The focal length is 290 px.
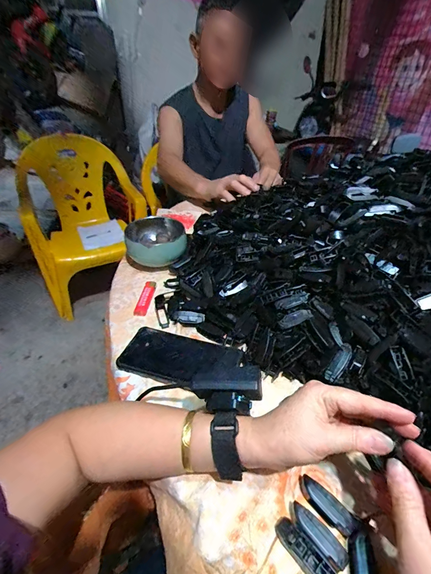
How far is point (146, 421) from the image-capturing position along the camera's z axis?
28.9cm

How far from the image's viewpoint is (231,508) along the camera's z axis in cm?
28.3

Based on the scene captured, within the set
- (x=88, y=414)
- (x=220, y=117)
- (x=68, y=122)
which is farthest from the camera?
(x=68, y=122)

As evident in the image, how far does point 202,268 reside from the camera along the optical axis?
52.1 cm

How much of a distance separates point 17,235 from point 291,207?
6.020 feet

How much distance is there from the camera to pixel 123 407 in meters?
0.301

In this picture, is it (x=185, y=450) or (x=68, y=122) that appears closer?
(x=185, y=450)

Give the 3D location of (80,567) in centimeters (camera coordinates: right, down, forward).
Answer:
(-18.3, 37.8, 38.9)

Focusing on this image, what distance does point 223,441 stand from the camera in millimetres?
260

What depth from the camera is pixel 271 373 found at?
1.292ft

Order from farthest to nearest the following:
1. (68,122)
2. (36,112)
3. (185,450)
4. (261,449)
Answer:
(68,122), (36,112), (185,450), (261,449)

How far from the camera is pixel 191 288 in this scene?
19.75 inches

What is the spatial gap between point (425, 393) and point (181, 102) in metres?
1.078

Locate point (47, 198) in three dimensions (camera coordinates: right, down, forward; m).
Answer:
(-0.989, -0.524, 1.700)

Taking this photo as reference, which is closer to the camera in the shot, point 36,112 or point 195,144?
point 195,144

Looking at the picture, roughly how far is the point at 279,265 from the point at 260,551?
1.128ft

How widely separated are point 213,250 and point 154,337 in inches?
8.09

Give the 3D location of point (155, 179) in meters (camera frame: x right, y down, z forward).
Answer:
(-0.372, -0.669, 1.797)

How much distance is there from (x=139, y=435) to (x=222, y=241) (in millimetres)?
368

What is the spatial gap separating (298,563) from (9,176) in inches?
79.99

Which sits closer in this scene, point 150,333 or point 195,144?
point 150,333

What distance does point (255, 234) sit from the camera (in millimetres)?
532

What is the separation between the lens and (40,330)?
149.7 cm
